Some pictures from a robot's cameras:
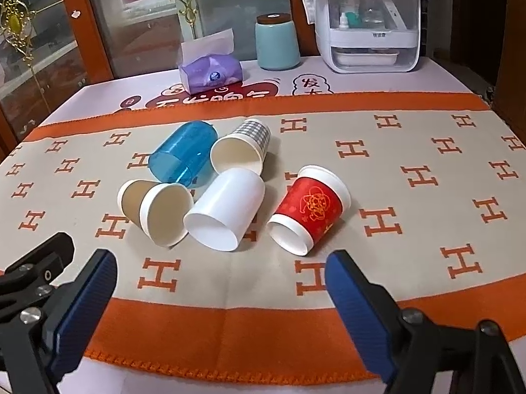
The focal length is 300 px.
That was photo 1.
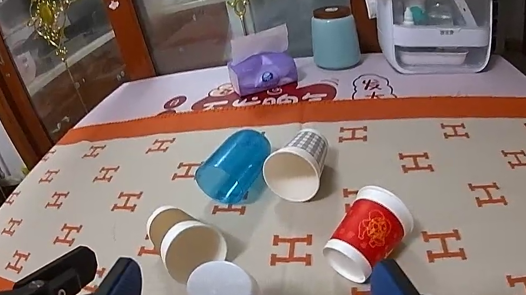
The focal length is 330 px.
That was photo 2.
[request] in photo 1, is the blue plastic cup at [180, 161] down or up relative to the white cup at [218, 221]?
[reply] up
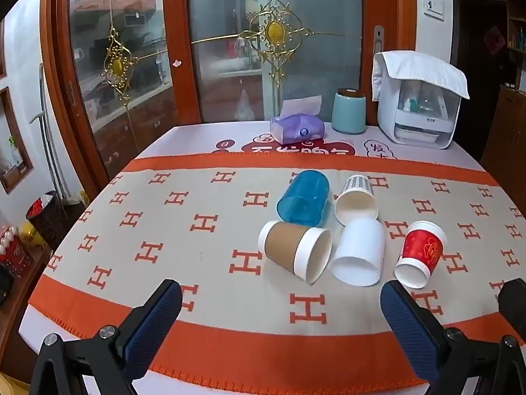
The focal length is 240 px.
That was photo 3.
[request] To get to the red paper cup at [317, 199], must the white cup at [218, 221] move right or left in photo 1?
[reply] right
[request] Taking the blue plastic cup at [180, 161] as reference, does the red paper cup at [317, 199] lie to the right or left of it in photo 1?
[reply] right
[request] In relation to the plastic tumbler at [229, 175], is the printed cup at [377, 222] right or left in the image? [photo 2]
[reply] right
